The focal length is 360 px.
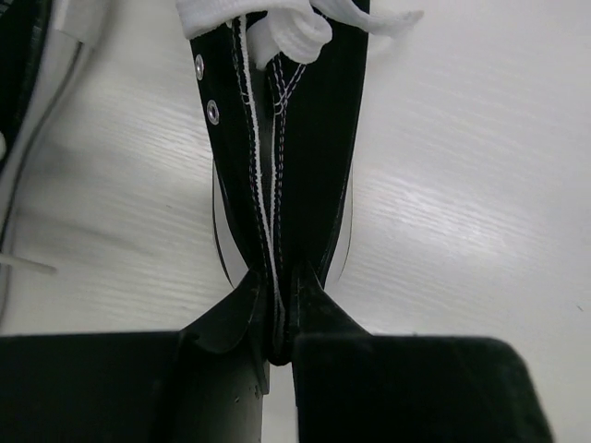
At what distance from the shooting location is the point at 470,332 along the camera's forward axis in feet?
0.643

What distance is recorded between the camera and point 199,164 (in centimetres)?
17.6

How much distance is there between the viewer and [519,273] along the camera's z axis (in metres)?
0.195

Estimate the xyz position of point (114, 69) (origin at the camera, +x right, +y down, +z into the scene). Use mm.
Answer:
(-86, -74, 168)

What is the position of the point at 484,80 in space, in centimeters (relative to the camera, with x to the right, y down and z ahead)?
(9.6, -7.5, 18.4)

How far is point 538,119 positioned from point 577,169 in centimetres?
3.5

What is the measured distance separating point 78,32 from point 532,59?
21.4cm

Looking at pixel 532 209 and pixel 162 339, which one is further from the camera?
pixel 532 209

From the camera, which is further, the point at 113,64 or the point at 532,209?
the point at 532,209

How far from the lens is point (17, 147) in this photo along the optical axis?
143 mm

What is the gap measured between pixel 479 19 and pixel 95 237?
0.722 ft

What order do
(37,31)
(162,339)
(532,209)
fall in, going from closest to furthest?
(162,339) → (37,31) → (532,209)

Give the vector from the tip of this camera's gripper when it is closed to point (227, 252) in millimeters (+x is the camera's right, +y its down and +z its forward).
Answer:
(-29, -4, 27)

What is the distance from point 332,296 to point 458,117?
0.113 metres

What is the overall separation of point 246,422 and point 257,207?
81mm

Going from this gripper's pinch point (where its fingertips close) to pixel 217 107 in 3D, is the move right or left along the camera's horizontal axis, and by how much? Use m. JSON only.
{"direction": "left", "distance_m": 0.023}

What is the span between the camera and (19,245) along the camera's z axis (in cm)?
17.2

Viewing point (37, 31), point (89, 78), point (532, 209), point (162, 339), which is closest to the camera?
point (162, 339)

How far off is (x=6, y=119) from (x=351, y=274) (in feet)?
0.525

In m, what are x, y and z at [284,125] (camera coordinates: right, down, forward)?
(-0.005, -0.039, 0.140)

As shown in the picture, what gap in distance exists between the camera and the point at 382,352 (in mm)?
33

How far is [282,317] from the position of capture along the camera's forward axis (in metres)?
0.123

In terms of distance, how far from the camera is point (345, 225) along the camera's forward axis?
18.3 cm

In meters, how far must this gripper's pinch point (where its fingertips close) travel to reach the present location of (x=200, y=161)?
0.068

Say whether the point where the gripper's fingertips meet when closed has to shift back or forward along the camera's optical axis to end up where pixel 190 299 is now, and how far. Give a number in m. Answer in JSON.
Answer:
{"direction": "forward", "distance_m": 0.032}

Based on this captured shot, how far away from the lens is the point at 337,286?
0.187 meters

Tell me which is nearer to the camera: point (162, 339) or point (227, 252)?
point (162, 339)
